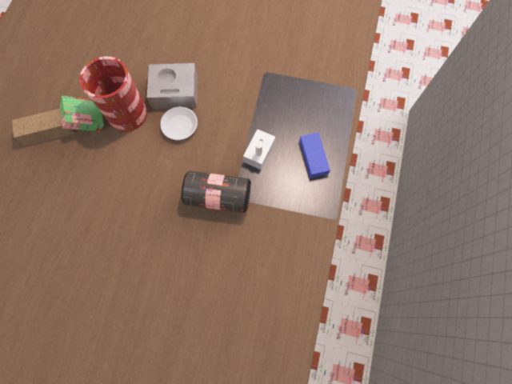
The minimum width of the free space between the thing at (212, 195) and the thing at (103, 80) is 16.3 centimetres.
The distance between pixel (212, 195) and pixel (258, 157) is 12.5 centimetres.
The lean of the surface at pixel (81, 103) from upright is 53°.
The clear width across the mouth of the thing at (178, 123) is 7.2 centimetres.
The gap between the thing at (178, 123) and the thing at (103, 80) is 3.8 centimetres.
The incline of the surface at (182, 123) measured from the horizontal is 0°.
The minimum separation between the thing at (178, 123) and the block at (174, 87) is 0.7 centimetres.
